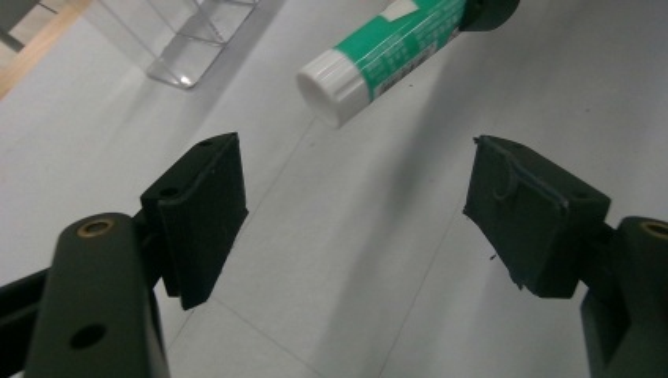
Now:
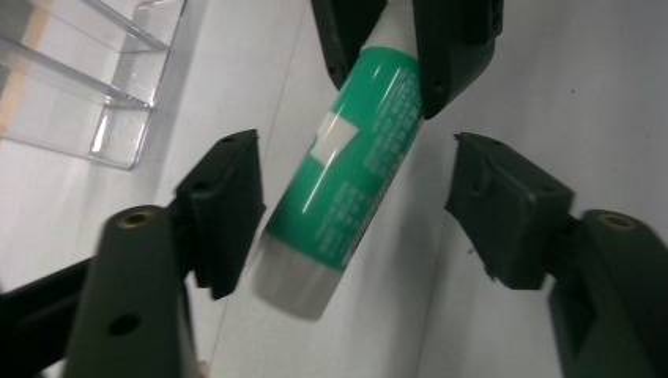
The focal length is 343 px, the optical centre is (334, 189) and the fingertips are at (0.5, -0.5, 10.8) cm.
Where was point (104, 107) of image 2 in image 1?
[178, 35]
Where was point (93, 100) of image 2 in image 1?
[171, 23]
